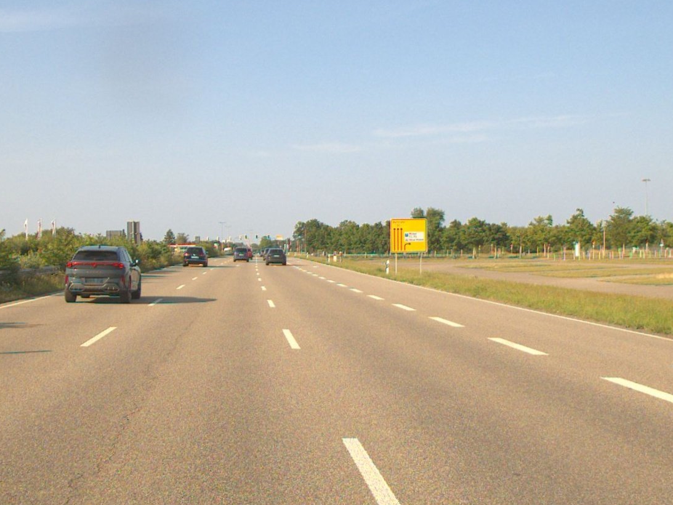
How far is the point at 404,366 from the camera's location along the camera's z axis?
13.8 metres

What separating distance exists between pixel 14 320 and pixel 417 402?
1347cm

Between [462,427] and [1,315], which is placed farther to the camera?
[1,315]

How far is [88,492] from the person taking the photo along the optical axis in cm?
630

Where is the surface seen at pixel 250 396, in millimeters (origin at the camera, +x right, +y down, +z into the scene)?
(-921, 1472, 10612)

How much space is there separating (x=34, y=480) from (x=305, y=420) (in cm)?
301

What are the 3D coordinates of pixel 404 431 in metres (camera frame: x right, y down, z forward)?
(0.60, 1.49, 8.69)

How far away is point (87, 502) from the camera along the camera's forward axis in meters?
6.07

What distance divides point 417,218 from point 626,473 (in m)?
61.9

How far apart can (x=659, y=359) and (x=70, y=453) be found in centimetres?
1039

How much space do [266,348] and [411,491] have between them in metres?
9.75

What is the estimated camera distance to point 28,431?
839 cm

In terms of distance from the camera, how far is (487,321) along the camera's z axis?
75.3ft

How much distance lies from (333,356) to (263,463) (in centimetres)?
772

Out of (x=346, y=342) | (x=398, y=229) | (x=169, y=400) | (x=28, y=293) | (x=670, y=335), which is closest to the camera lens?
(x=169, y=400)

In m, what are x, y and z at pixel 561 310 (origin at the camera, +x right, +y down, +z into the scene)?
(6.12, 1.50, 27.26)

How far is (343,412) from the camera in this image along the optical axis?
9.66m

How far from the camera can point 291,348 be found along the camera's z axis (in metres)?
16.0

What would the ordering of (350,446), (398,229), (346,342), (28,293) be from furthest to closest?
1. (398,229)
2. (28,293)
3. (346,342)
4. (350,446)

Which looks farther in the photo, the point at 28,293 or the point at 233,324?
the point at 28,293

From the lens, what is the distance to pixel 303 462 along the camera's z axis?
7336 mm

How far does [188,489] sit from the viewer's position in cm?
646

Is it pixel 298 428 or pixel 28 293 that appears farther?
pixel 28 293
